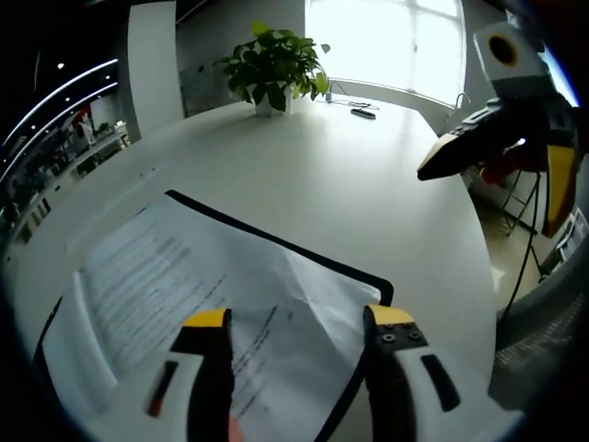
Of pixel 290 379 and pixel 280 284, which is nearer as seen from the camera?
pixel 290 379

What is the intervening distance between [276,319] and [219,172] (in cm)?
25.1

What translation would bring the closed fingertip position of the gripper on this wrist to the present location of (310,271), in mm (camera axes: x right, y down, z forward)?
(6, -21, 25)

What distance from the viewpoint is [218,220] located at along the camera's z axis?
200 millimetres

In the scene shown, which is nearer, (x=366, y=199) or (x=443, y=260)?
(x=443, y=260)

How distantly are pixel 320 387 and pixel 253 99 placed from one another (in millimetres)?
662

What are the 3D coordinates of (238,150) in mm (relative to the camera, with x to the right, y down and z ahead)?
(-116, -140, 356)

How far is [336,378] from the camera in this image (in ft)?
0.272

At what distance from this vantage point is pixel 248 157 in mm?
323

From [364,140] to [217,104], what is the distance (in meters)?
2.926

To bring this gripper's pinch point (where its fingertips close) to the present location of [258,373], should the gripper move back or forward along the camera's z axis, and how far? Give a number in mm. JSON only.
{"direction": "back", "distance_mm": 30}

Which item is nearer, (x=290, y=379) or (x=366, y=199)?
(x=290, y=379)

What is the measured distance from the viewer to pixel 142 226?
18.4 cm

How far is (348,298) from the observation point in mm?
123

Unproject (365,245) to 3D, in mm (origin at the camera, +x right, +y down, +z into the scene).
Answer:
(64, 23, 173)

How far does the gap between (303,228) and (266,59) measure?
0.578m

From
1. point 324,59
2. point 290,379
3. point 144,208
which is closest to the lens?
point 290,379

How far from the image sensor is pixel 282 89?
0.494 meters

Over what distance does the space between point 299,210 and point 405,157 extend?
277 mm

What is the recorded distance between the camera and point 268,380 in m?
0.082

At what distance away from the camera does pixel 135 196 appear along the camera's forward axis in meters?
0.251

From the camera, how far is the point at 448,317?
110mm

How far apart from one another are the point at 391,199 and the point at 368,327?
181 millimetres

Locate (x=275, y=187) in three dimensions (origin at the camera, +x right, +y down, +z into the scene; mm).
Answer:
(-28, -43, 248)

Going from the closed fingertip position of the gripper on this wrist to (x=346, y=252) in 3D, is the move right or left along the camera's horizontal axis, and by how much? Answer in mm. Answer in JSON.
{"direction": "right", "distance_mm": 40}

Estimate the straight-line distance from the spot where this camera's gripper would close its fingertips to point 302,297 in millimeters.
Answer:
10

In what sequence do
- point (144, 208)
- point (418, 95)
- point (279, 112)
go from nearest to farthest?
point (144, 208) → point (279, 112) → point (418, 95)
